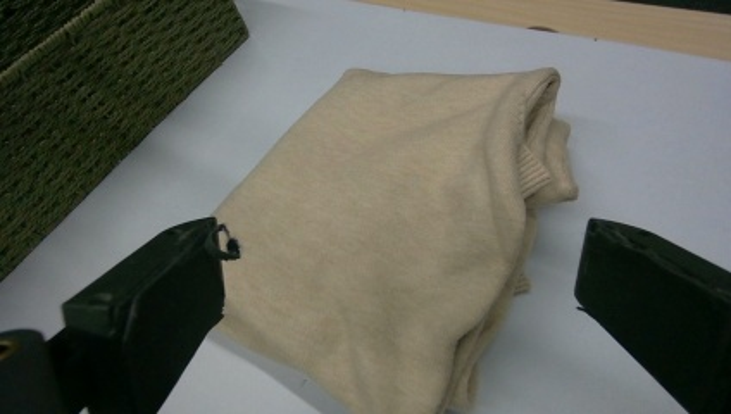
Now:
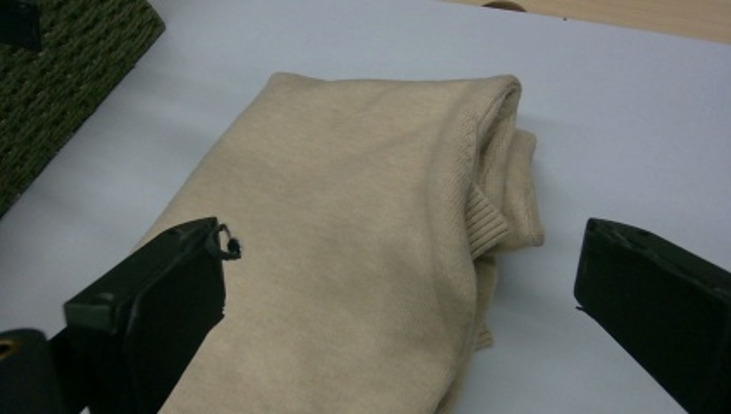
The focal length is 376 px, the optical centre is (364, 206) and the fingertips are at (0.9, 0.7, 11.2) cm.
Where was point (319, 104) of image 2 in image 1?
[390, 89]
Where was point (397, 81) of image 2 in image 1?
[456, 75]
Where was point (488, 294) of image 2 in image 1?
[529, 241]
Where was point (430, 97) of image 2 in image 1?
[484, 85]
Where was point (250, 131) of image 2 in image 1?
[332, 108]
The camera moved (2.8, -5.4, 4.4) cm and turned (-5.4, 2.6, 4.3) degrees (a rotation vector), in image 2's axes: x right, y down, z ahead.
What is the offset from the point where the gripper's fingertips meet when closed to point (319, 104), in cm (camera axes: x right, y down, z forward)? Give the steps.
Same point in image 1: (390, 89)
Lens distortion: small
Corrected for the turn = (390, 89) rotated by (5.4, -2.6, -4.3) degrees = (363, 48)
Disparity in y = 48 - 104 = -56 px
Pixels from centre = 48 - 206 = -158 px
Depth = (focal length × move down - pixels from centre × move ahead) / disparity = (376 × (-5.4) - (-158) × 4.4) / (-56) = (-2030.4 - (-695.2)) / (-56) = -1335.2 / (-56) = 23.8 cm
Right of the camera = (x - centre x) × depth / focal length = (319 - 364) × 23.8 / 376 = -2.8 cm
Down from the camera = (y - centre y) × depth / focal length = (104 - 206) × 23.8 / 376 = -6.5 cm
From the fingertips = (right, down, depth) - fingertips = (-2.8, -6.5, 23.8) - (0.9, 0.7, 11.2) = (-3.7, -7.2, 12.6) cm
Between the fingers? no
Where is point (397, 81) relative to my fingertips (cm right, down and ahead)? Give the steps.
Same point in image 1: (456, 75)
Lens distortion: small
Corrected for the turn = (456, 75) rotated by (5.4, -2.6, -4.3) degrees = (430, 29)
Disparity in y = 29 - 81 = -52 px
Pixels from centre = 29 - 206 = -177 px
Depth = (focal length × move down - pixels from centre × move ahead) / disparity = (376 × (-5.4) - (-177) × 4.4) / (-52) = (-2030.4 - (-778.8)) / (-52) = -1251.6 / (-52) = 24.1 cm
Right of the camera = (x - centre x) × depth / focal length = (397 - 364) × 24.1 / 376 = 2.1 cm
Down from the camera = (y - centre y) × depth / focal length = (81 - 206) × 24.1 / 376 = -8.0 cm
From the fingertips = (right, down, depth) - fingertips = (2.1, -8.0, 24.1) - (0.9, 0.7, 11.2) = (1.2, -8.7, 12.9) cm
Between the fingers? no
